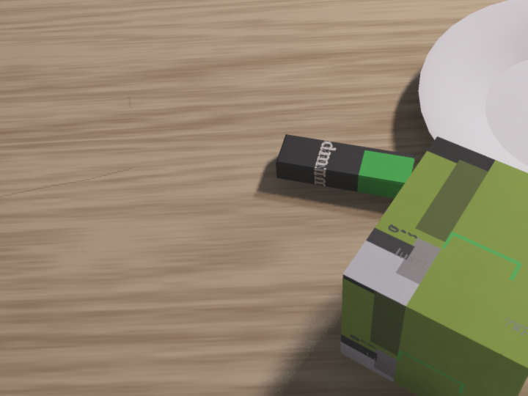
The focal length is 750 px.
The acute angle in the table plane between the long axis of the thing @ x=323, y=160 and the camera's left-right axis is 16°.
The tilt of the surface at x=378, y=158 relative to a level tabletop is 0°.
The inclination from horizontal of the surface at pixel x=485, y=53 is 21°.
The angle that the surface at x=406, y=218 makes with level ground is 0°.
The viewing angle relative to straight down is 38°.
